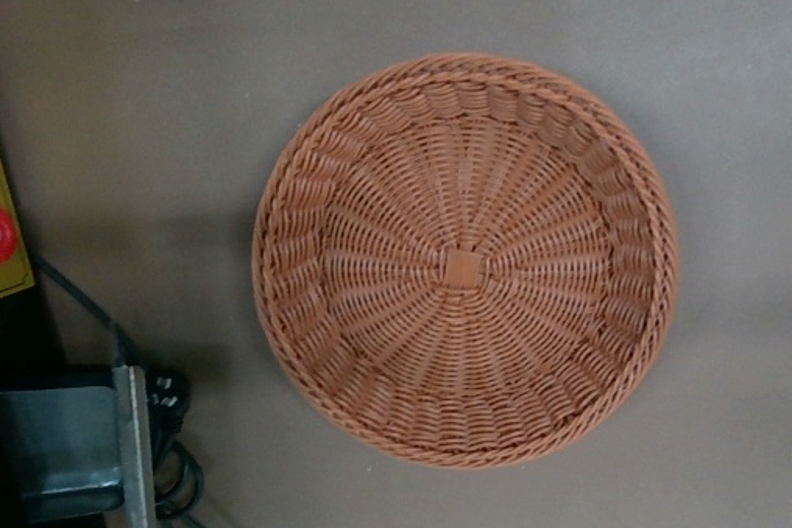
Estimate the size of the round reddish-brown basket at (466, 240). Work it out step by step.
Actual span ≈ 28.7 cm
Edge pixels: (259, 213), (671, 308)
Span in the image = sqrt((671 - 259)^2 + (308 - 213)^2) = 423 px
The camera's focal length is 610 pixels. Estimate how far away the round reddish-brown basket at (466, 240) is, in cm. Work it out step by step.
Depth = focal length * actual span / span in the image = 610 * 28.7 / 423 = 41.4 cm
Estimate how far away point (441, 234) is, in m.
0.444
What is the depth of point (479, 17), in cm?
41.3
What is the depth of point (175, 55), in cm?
42.8
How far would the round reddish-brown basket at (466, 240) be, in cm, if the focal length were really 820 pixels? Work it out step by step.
Depth = focal length * actual span / span in the image = 820 * 28.7 / 423 = 55.6 cm
